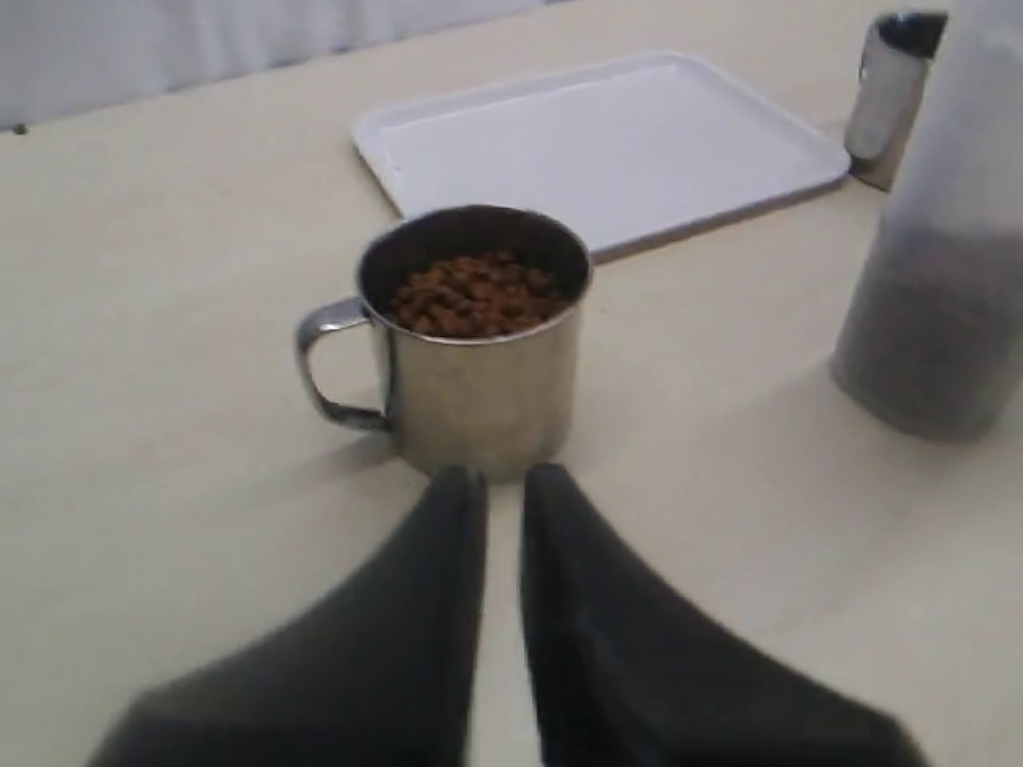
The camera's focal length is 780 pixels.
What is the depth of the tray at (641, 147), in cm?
47.4
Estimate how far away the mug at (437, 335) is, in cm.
26.5
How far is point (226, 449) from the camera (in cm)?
30.9
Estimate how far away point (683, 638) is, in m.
0.07
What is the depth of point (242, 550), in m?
0.28
